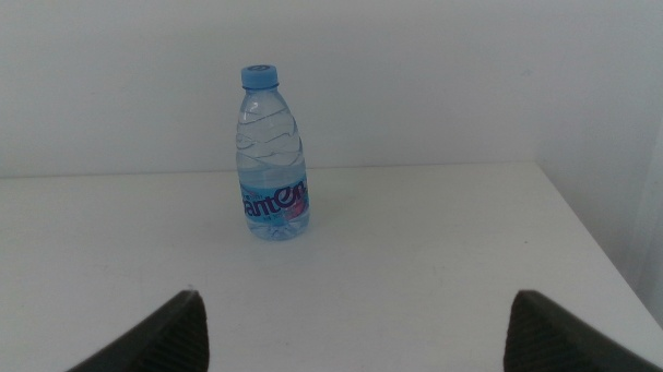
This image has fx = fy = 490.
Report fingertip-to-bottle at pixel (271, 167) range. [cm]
35.1
